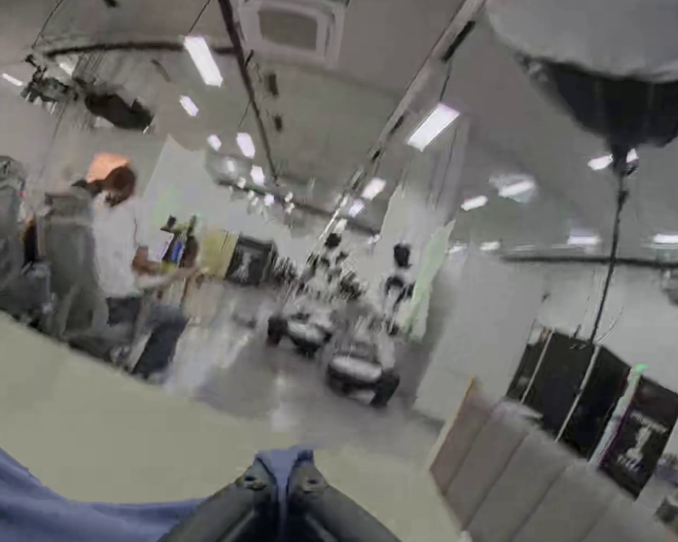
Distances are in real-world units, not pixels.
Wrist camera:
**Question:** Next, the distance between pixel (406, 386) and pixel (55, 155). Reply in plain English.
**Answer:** Pixel (406, 386) and pixel (55, 155) are 26.7 ft apart.

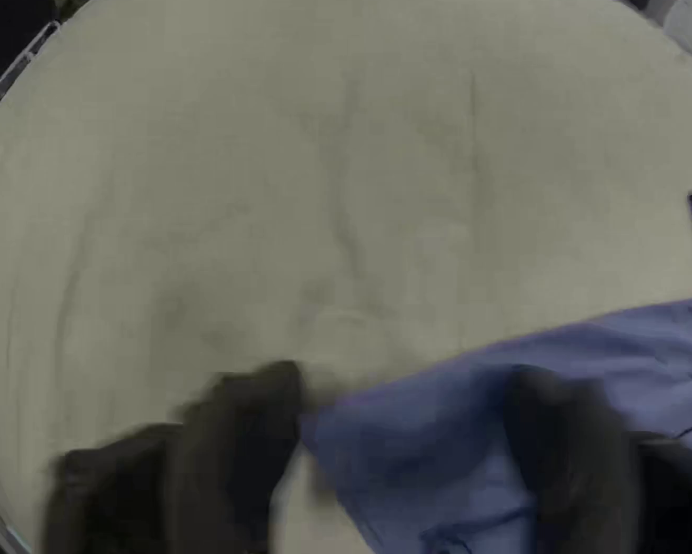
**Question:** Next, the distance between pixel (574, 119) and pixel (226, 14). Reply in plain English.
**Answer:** Pixel (574, 119) and pixel (226, 14) are 1.1 ft apart.

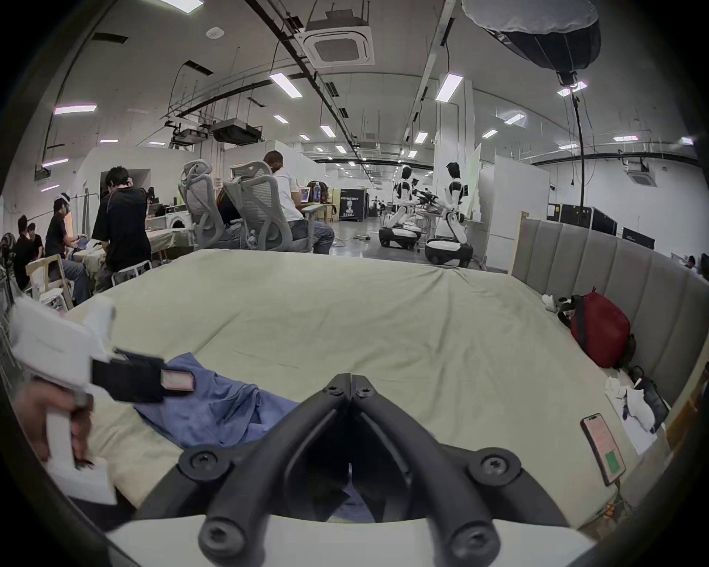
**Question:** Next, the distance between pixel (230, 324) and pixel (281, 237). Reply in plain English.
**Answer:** Pixel (230, 324) and pixel (281, 237) are 3.5 ft apart.

